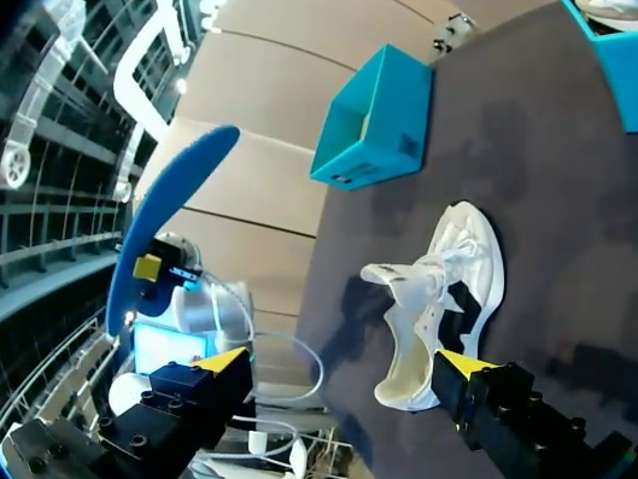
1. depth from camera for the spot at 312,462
The camera is 1.87 m from the spot at 312,462.
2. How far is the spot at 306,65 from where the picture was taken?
It's 1.68 m away.
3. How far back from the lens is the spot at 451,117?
Roughly 0.41 m.
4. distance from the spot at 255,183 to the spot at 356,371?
1.49 m or so.
